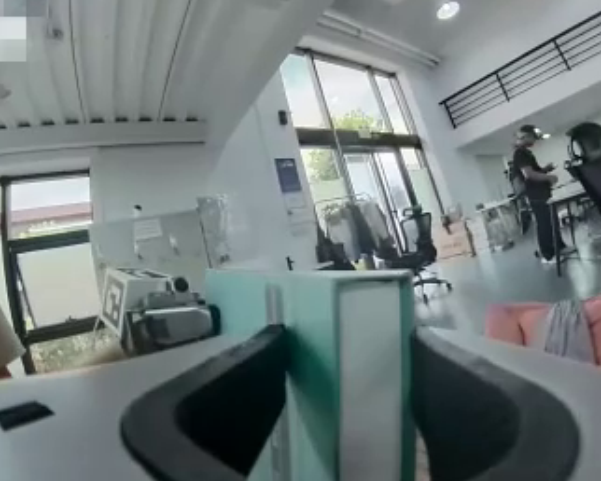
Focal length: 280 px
How far away from the viewer does the spot at <226, 200> sit? In feet, please. No need to be exact.
9

Which has more distance from the camera: the spot at <482, 32> or the spot at <430, 222>?
spot at <482, 32>

Determine whether the spot at <417, 4> or the spot at <387, 82> is closer to the camera.
spot at <417, 4>

